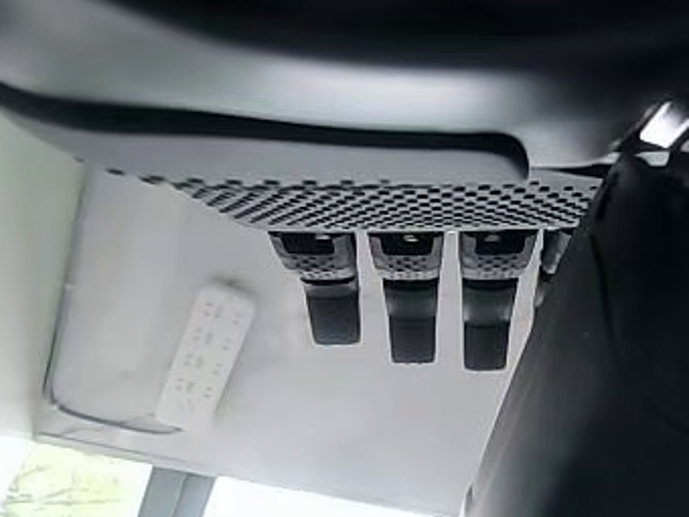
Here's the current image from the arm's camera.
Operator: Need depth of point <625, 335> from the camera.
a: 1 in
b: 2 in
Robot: b
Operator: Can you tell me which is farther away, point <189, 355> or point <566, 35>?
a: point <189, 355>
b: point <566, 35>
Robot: a
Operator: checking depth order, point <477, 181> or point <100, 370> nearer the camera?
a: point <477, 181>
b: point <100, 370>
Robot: a
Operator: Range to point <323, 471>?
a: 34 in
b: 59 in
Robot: a
